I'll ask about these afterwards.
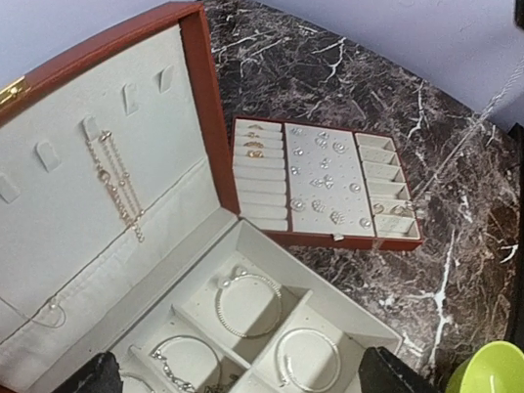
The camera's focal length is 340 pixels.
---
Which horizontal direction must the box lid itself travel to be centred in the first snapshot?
Right.

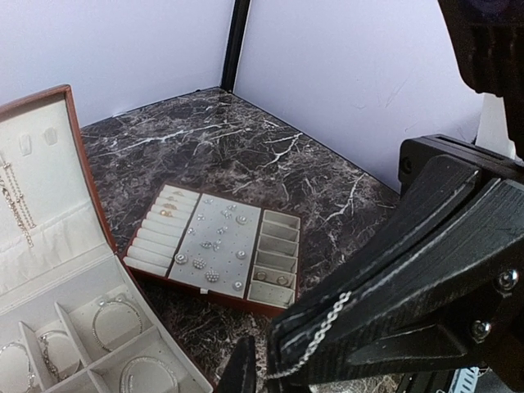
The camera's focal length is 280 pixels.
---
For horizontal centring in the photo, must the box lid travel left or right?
Right.

